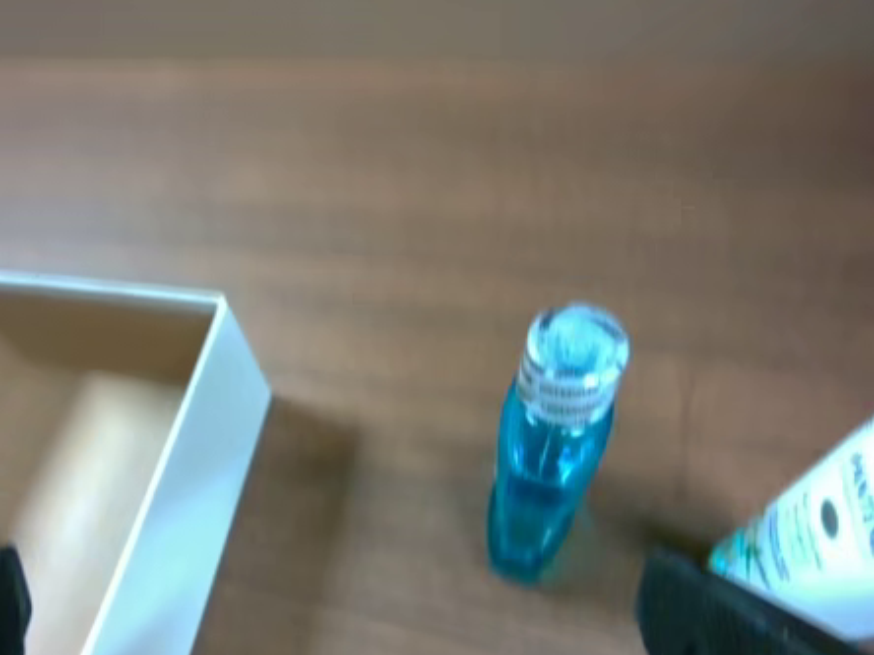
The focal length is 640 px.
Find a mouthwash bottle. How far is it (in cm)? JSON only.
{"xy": [561, 394], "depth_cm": 19.8}
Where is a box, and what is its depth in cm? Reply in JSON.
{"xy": [46, 423], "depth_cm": 41.5}
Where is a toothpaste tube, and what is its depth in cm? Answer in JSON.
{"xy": [859, 551], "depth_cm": 19.1}
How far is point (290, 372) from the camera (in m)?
0.413
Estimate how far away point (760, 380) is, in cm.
36.5
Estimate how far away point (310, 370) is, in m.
0.412
